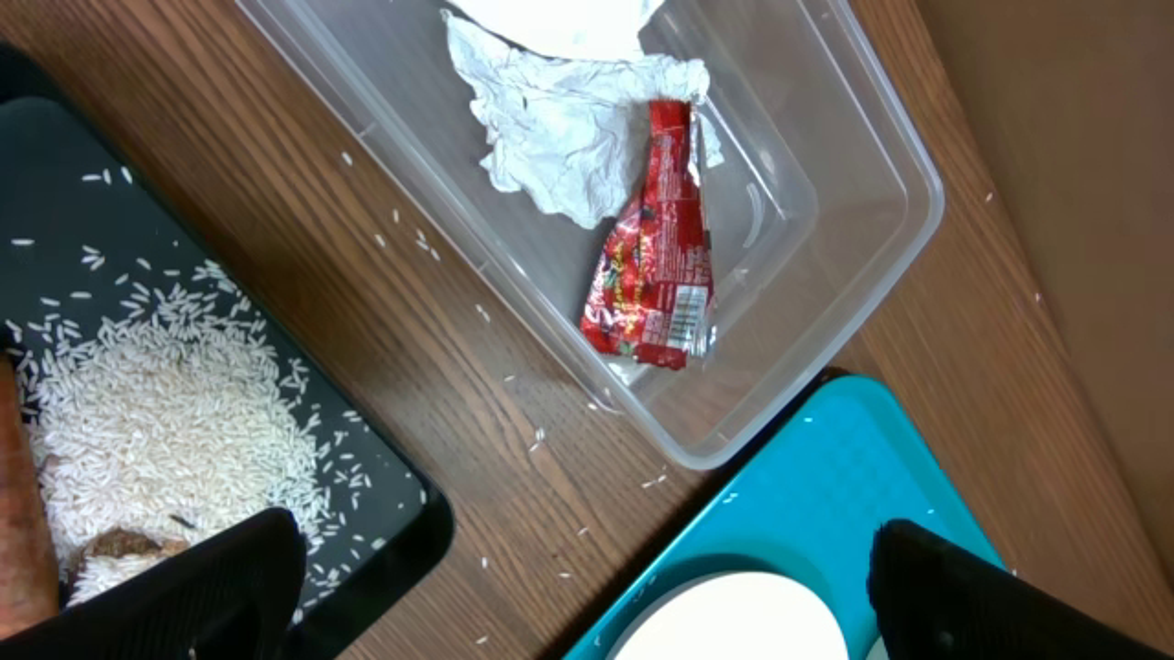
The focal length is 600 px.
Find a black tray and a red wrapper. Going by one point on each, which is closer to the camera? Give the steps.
Black tray: at (66, 211), depth ≈ 24.4 cm
Red wrapper: at (650, 296), depth ≈ 31.4 cm
Comparison: 24.4 < 31.4
Closer: black tray
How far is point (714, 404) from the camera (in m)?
0.276
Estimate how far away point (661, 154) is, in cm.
29.0
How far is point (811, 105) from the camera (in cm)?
30.1
